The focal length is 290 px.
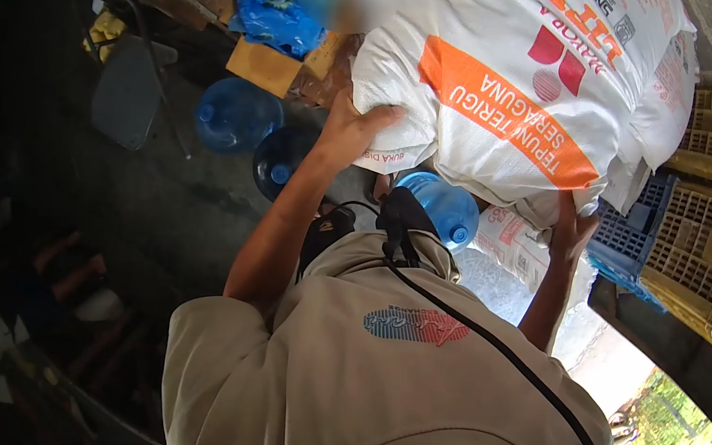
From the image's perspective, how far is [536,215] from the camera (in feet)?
1.123

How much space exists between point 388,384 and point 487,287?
4.822 ft

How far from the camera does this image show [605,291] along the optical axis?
130.4 cm

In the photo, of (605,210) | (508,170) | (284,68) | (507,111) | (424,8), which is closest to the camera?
(424,8)

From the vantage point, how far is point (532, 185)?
12.52 inches

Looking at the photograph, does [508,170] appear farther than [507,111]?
Yes

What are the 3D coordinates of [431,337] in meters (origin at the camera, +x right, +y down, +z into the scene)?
(0.057, 0.089, 0.208)

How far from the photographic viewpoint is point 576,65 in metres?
0.227

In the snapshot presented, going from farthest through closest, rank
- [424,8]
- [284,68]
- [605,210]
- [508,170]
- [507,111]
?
1. [605,210]
2. [284,68]
3. [508,170]
4. [507,111]
5. [424,8]

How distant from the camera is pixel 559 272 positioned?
0.321 m

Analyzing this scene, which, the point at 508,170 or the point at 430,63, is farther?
the point at 508,170

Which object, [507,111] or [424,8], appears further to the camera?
[507,111]

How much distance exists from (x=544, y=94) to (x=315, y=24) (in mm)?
634

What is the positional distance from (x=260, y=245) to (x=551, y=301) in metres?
0.389

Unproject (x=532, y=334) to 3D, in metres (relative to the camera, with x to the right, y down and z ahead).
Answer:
(0.254, 0.165, 0.343)

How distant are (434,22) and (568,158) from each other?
8.84 inches

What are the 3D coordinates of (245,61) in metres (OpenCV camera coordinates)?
(-0.351, -0.499, 0.761)

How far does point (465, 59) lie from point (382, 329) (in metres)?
0.255

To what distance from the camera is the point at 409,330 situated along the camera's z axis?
21.5cm

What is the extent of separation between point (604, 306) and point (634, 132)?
142.1 centimetres

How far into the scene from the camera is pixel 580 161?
0.277m

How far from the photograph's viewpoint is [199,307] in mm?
261

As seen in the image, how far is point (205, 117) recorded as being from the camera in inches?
27.56
